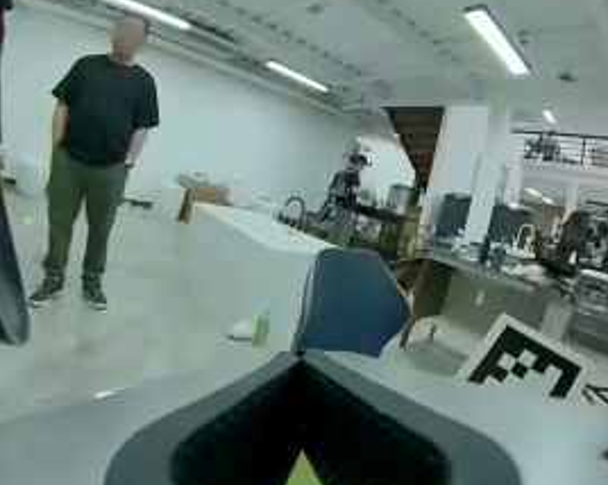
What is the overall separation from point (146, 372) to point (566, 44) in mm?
4042

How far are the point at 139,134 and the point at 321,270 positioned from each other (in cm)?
131.4

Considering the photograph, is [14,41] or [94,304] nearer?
[94,304]

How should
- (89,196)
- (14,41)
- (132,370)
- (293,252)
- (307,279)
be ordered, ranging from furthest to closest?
(14,41) > (293,252) > (89,196) > (132,370) > (307,279)

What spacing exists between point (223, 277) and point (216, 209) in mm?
812

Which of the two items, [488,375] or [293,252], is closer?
[488,375]

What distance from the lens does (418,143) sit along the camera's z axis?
4795mm

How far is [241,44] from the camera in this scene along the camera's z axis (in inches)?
166.72

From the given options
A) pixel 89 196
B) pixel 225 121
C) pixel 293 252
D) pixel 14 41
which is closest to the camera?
pixel 89 196

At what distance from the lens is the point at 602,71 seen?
2.566 m

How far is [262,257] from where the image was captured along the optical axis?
6.643ft

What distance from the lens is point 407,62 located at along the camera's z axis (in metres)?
3.891

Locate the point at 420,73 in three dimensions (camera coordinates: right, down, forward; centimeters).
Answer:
(159.9, -222.6, 410.1)

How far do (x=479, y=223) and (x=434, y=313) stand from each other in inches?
85.74

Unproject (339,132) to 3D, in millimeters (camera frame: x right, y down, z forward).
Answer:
(612, -1864, 5594)

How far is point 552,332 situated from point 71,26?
22.244ft

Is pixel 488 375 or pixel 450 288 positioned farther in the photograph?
pixel 450 288

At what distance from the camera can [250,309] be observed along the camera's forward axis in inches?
80.50

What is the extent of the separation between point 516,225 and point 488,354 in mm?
4535

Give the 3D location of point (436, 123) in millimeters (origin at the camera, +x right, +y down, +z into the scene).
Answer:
(1948, -1684, 4587)

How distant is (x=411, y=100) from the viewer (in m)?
4.464

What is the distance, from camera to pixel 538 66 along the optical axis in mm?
2967

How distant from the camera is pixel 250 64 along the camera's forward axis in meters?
4.620
